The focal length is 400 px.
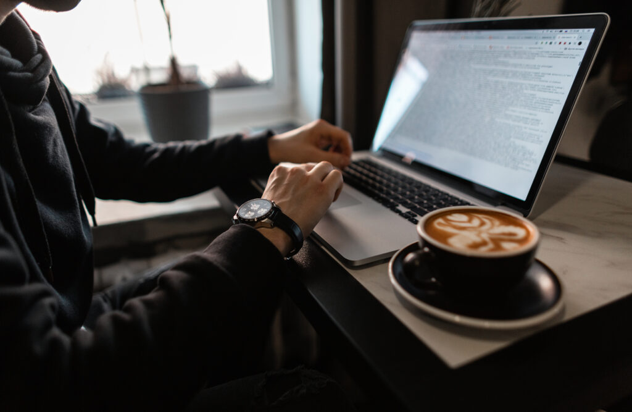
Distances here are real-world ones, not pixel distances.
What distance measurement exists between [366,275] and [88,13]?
132 centimetres

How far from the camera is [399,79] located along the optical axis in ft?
3.10

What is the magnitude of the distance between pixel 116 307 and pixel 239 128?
36.4 inches

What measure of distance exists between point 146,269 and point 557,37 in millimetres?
1178

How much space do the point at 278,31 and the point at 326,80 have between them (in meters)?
0.51

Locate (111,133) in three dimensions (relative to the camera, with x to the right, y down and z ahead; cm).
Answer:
(-46, -16, 90)

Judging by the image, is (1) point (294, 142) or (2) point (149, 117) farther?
(2) point (149, 117)

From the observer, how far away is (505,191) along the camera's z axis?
656 mm

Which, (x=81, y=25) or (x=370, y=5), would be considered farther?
(x=81, y=25)

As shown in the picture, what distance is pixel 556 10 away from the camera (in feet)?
2.71

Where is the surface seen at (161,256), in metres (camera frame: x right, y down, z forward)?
(-0.47, 0.16, 1.23)

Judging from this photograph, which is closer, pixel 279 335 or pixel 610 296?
pixel 610 296

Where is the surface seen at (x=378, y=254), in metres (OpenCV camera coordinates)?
(0.08, 0.06, 0.52)

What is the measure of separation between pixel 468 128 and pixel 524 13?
14.0 inches

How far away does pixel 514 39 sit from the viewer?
69 centimetres

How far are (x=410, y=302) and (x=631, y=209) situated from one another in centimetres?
49

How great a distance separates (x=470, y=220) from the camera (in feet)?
1.51

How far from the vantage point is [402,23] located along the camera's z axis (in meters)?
1.14

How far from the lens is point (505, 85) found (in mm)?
691

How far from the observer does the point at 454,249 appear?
375mm

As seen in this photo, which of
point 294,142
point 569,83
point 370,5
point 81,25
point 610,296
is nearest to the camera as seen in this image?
point 610,296

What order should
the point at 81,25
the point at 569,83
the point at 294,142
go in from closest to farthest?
the point at 569,83
the point at 294,142
the point at 81,25

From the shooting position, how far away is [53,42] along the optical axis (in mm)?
1281
